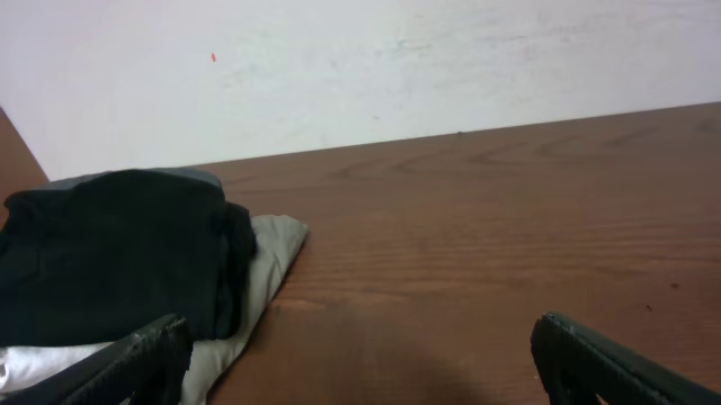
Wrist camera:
Operator: For the next grasp on the garment located at column 128, row 246, shift left or shift right?
Robot: Left
Operator: Give me the depth of the garment located at column 128, row 246. In millimeters, please.
Robot: 254 millimetres
